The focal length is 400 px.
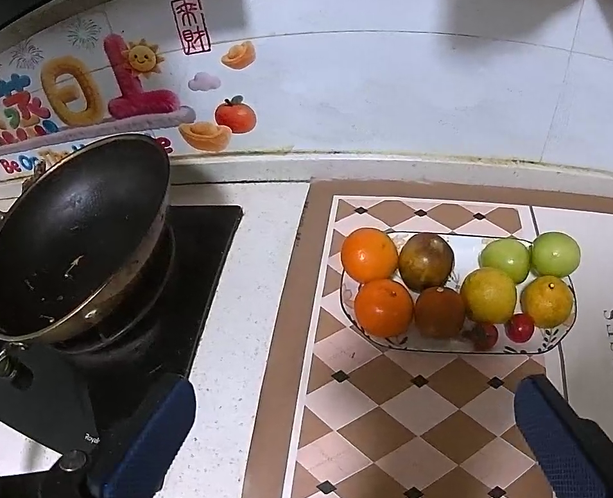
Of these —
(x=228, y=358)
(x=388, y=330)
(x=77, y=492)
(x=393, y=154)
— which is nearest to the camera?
(x=77, y=492)

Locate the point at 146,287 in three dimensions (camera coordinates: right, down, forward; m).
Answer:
(-0.185, 0.043, 0.424)

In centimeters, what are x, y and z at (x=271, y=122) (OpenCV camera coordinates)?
(-5.3, -18.0, 54.3)

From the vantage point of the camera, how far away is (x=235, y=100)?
520mm

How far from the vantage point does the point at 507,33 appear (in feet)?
1.198

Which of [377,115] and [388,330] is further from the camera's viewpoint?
[377,115]

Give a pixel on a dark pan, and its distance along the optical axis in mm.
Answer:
(73,237), 509 mm

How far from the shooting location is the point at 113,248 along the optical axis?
0.492m

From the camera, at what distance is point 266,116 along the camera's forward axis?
0.537 m

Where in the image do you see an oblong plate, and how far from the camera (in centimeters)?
(558,335), 35.8 centimeters

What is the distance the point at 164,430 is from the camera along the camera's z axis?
3.56 inches

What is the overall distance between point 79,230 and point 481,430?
58.0 cm

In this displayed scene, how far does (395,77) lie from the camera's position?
45.1 centimetres

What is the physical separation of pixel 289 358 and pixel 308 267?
125mm

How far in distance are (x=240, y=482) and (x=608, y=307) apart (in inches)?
19.04

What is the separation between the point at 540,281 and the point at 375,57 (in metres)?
0.324

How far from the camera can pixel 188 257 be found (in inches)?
21.15

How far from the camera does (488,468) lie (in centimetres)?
31.2

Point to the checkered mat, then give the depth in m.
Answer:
[402, 468], 0.331 m

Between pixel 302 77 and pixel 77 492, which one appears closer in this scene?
pixel 77 492

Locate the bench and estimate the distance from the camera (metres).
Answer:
[235,339], 0.450 metres

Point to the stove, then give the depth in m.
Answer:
(106, 359), 0.448 m
